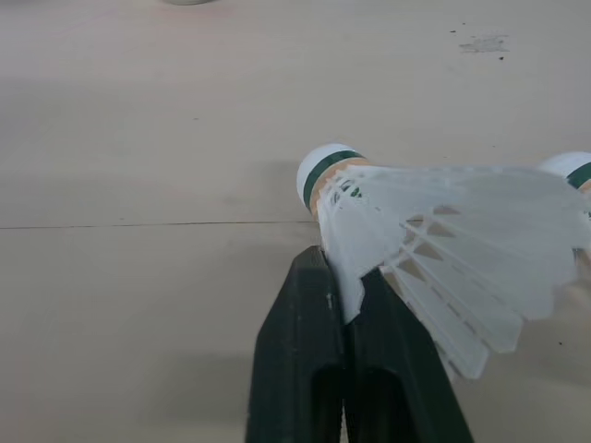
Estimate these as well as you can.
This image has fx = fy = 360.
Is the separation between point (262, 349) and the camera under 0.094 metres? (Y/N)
Y

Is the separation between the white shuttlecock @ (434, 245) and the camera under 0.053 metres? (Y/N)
N

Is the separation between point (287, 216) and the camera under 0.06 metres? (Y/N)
N

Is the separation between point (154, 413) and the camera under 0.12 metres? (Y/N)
Y

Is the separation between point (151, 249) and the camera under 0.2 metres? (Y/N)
Y

